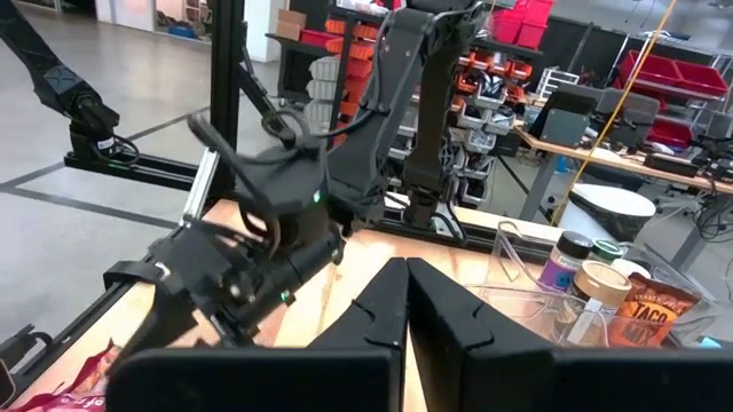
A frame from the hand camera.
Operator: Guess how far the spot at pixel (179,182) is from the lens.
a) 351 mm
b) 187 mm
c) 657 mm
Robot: c
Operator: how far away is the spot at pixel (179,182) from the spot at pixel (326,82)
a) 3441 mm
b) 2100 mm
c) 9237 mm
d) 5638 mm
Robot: b
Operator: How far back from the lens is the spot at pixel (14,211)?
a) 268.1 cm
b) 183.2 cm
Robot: b
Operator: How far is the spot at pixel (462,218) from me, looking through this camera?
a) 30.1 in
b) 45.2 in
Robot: a
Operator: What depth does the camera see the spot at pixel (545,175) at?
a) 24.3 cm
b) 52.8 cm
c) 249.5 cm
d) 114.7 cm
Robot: c
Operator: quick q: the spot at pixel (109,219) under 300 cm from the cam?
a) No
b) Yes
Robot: b
